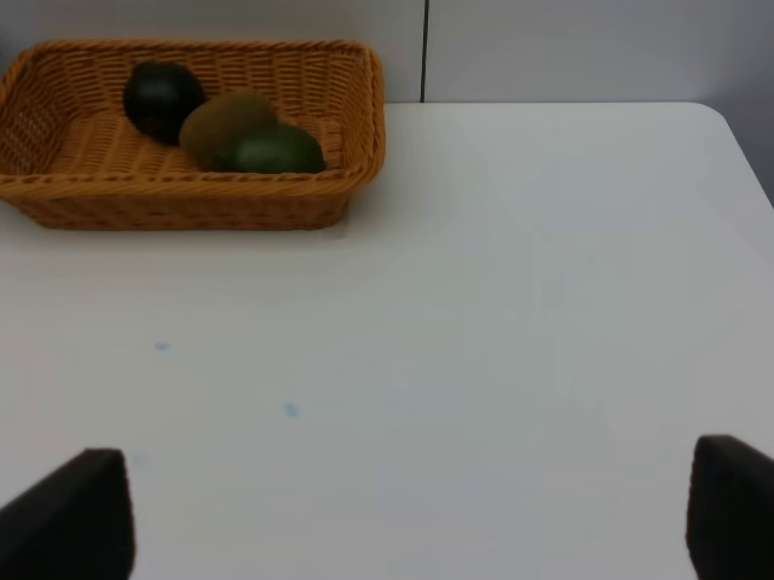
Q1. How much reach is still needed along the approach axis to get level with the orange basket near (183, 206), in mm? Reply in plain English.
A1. The approach depth from the fingertips to the orange basket near (183, 206) is about 407 millimeters.

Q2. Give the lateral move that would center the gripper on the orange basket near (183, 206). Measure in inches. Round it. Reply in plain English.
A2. With respect to the gripper tips, the lateral displacement of the orange basket near (183, 206) is 5 inches left.

